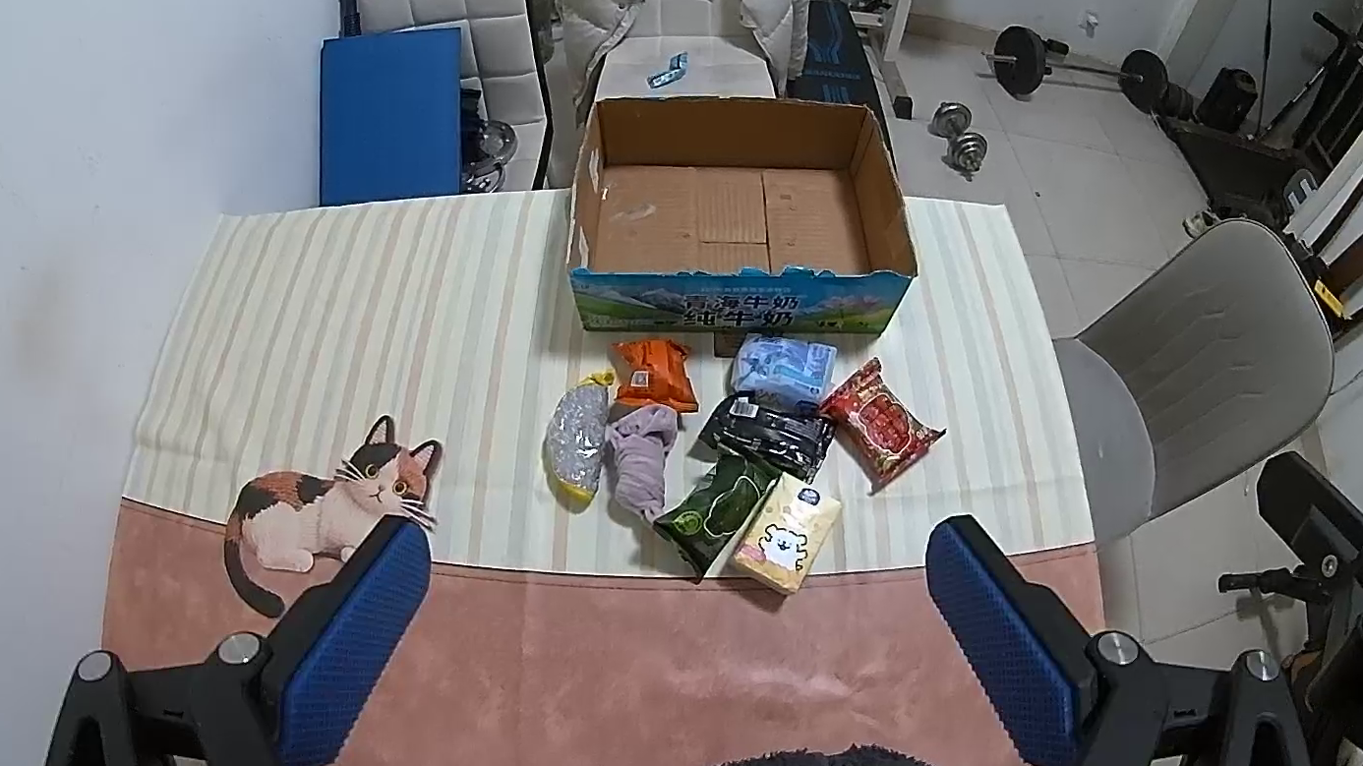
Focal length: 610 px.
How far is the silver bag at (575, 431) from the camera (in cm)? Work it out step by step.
Physical size ≈ 11.4 cm
Edges: (567, 501), (582, 380)
Size in pixels = sqrt((582 - 567)^2 + (501 - 380)^2) = 122 px
Distance = focal length * physical size / size in pixels = 610 * 11.4 / 122 = 57.0 cm
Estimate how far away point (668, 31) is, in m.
1.375
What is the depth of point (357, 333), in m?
0.633
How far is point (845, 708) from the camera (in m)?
0.447
